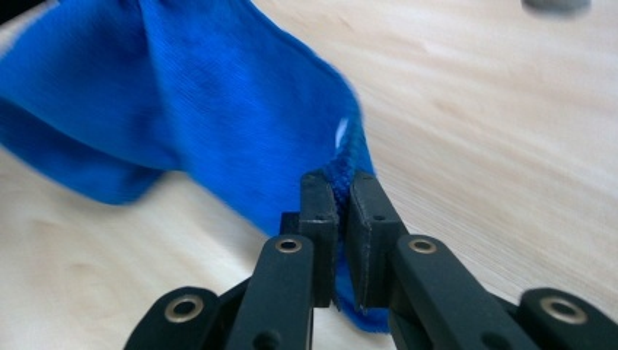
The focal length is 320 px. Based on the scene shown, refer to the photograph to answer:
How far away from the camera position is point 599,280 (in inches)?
5.64

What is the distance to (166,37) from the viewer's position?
0.543 ft

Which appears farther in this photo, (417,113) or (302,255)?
(417,113)

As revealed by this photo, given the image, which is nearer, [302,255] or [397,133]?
[302,255]

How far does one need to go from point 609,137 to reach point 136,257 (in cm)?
28.6

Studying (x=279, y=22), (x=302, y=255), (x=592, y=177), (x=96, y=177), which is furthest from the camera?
(x=279, y=22)

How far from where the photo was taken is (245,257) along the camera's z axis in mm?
176

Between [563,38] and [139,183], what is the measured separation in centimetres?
32.3

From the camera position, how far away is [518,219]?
0.540 feet

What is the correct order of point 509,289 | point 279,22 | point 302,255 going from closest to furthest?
point 302,255, point 509,289, point 279,22

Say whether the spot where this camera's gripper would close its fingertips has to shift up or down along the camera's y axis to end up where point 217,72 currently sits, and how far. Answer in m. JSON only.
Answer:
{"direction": "up", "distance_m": 0.061}

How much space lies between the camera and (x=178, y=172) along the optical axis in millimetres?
219

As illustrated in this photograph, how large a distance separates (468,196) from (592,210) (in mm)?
58

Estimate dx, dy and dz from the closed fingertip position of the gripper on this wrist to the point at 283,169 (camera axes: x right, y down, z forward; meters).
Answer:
(-0.022, -0.009, 0.052)

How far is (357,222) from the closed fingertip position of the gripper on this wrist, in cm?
3.4

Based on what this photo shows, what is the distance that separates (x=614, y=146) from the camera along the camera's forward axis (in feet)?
0.588

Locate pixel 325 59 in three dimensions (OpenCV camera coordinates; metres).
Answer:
(0.015, -0.097, 0.266)

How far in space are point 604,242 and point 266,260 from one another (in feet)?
0.578

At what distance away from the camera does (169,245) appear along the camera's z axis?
18.8 centimetres

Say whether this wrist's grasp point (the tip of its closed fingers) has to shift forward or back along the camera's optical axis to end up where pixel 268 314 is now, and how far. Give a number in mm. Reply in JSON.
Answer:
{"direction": "back", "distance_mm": 63}

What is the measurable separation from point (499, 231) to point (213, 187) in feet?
0.506

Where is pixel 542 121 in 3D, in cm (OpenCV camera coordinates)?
(14.7, -3.3, 19.6)

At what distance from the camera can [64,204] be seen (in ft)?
0.718

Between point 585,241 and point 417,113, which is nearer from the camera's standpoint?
point 585,241

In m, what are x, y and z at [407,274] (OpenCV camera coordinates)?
(0.019, 0.019, 0.060)

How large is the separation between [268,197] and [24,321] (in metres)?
0.154

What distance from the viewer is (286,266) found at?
6.1 cm
